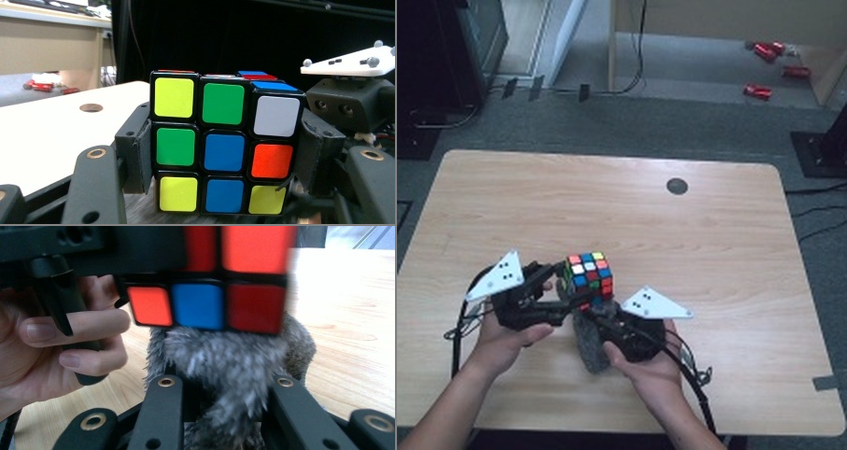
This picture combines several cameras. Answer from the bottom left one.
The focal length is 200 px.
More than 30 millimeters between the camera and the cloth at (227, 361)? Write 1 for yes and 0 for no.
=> 1
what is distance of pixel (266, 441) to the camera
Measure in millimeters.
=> 69
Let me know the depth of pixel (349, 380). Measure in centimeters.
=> 19.1
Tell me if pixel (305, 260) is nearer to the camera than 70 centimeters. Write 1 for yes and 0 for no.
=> 1
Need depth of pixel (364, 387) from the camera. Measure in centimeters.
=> 18.2
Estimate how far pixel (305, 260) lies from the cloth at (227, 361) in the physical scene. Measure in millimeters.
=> 430
